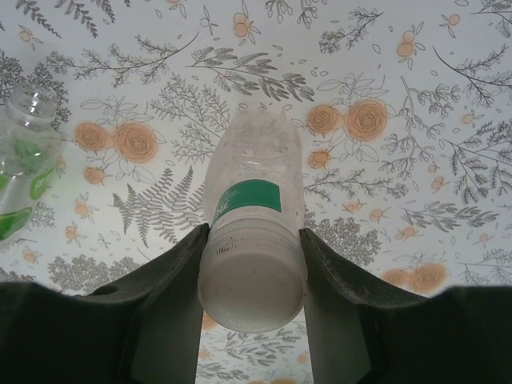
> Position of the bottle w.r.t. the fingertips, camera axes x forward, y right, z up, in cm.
(0.3, 0.1, 2.4)
